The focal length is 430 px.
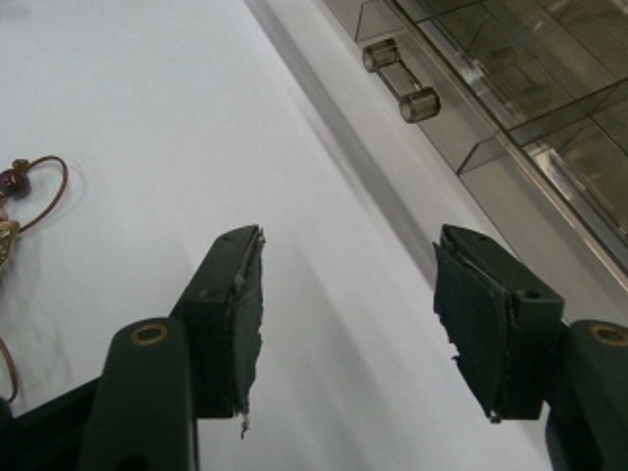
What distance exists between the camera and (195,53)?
201 mm

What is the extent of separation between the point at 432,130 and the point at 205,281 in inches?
4.20

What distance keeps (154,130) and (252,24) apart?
0.082 m

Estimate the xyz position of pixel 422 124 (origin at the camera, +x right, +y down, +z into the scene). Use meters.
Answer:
(0.039, -0.040, 0.154)

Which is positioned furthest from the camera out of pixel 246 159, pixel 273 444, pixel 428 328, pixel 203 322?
pixel 246 159

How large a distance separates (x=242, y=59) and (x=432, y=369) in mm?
161

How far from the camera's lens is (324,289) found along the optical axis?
158mm

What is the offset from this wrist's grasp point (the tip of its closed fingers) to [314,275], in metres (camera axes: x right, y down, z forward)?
(-0.008, 0.009, 0.047)

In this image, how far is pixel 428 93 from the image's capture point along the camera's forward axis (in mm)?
142

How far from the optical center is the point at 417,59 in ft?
0.472

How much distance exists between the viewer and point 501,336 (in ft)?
0.238

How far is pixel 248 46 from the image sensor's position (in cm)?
20.9

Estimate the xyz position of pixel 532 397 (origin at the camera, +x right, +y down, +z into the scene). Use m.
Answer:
(0.038, 0.028, 0.074)

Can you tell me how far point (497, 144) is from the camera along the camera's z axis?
0.418 feet

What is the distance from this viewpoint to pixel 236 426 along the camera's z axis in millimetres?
133

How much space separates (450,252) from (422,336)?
72 mm

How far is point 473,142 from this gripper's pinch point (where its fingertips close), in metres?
0.060

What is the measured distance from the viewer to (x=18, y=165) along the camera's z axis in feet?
0.508

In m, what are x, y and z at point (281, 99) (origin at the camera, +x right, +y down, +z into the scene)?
(-0.015, -0.063, 0.196)

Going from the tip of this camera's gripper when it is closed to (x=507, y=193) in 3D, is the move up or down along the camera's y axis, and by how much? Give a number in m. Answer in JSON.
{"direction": "up", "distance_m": 0.020}

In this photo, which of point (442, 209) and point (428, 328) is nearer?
point (428, 328)

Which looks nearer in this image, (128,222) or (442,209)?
(128,222)

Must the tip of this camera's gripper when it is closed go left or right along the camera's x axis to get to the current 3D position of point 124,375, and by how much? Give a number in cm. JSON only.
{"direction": "left", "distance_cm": 3.5}

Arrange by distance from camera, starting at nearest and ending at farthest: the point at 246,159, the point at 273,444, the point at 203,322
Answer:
the point at 203,322 → the point at 273,444 → the point at 246,159

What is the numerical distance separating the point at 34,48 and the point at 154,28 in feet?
0.175

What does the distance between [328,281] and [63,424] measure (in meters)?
0.107

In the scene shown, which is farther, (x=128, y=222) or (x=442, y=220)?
(x=442, y=220)
